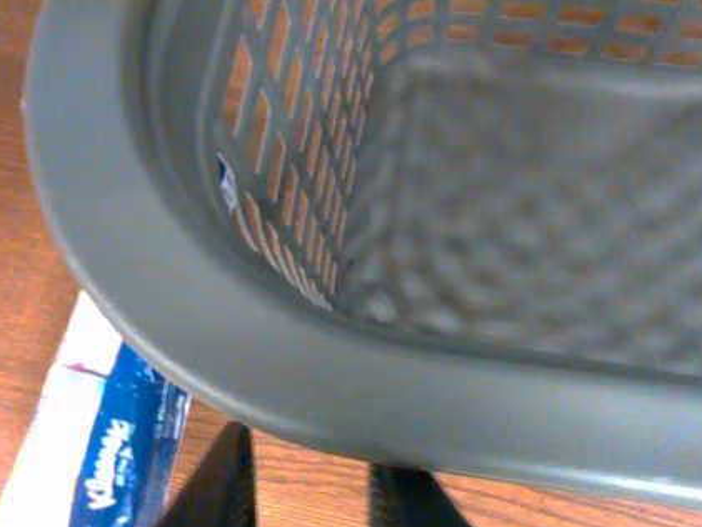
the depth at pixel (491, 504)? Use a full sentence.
Pixel (491, 504) sits 32.4cm from the camera.
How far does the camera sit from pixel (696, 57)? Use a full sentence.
The photo places pixel (696, 57) at a depth of 36.2cm.
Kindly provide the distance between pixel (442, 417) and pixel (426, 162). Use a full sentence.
The estimated distance from pixel (426, 162) to pixel (442, 417) is 30.3cm.
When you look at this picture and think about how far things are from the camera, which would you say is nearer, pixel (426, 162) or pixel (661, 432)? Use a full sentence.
Comparing how far pixel (426, 162) and pixel (661, 432) are from the camera, the nearer is pixel (661, 432).
